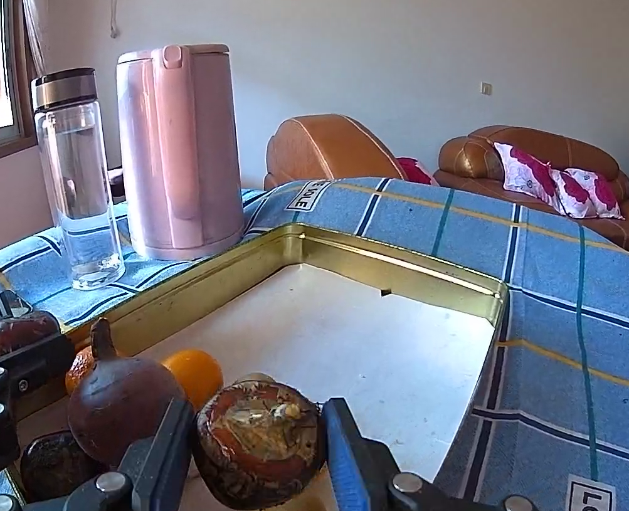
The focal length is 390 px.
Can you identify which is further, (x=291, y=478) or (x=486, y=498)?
(x=486, y=498)

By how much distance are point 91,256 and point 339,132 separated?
1.179 meters

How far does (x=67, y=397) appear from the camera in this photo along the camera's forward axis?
0.602 feet

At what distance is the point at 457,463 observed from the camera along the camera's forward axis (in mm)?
171

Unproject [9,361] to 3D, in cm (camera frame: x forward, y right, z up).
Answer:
(10.9, -11.5, -3.7)

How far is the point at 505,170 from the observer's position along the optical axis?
2.187m

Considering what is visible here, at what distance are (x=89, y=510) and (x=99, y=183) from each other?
333 millimetres

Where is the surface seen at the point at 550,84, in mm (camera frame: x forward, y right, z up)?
(2529, 1987, 1465)

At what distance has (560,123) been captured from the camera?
2.655 metres

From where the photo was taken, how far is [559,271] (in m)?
0.321

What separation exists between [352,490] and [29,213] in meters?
2.043

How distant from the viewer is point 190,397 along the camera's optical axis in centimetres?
17.9

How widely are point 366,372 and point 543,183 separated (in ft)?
7.804

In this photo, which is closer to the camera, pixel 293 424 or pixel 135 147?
pixel 293 424

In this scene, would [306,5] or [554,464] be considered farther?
[306,5]

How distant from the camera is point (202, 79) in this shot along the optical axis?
1.075 ft

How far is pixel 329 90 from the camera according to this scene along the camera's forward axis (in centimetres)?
234.4

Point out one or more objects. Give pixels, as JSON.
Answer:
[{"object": "blue checked cloth", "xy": [628, 367]}]
